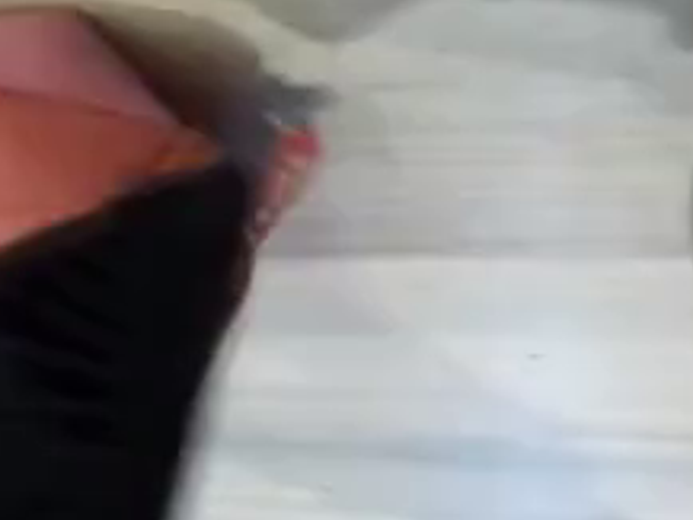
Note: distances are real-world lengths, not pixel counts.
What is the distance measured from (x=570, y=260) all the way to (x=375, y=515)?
0.19 m

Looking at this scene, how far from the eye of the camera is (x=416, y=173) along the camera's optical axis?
258mm

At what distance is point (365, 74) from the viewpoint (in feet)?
0.77

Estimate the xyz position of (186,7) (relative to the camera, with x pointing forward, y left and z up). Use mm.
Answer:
(231, 31, 50)

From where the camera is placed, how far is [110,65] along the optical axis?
24.7 cm

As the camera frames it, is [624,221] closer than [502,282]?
Yes

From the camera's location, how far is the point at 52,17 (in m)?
0.24

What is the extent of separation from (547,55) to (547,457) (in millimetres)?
176

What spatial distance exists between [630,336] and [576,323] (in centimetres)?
1.4

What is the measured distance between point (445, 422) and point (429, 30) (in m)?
0.17

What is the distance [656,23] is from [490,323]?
4.69 inches

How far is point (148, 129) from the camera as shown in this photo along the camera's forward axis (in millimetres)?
247

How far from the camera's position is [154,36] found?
0.24 metres

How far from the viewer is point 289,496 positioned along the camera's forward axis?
0.43 metres

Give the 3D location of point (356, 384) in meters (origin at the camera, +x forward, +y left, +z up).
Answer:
(0.350, -0.004, -0.036)

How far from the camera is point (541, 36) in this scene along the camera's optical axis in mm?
212

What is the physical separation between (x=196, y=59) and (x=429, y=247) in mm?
74

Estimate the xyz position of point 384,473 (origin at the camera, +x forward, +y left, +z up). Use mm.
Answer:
(398, -14, -70)

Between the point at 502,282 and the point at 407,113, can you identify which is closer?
the point at 407,113

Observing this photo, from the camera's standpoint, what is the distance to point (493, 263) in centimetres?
28.0
